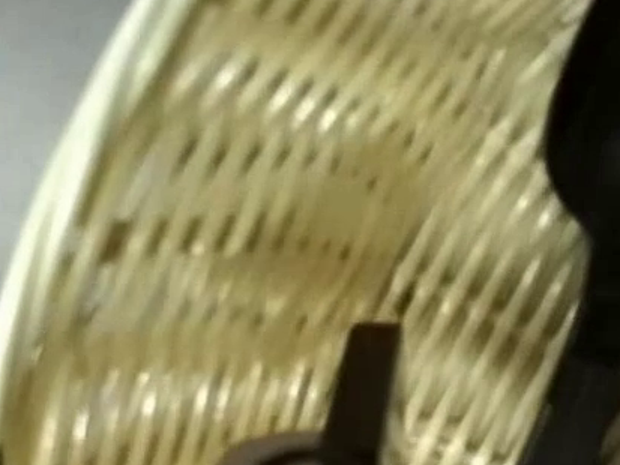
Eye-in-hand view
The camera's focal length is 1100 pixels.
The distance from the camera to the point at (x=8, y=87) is 105cm.
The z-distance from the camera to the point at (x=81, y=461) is 16cm.
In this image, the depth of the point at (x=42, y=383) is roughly 16cm.
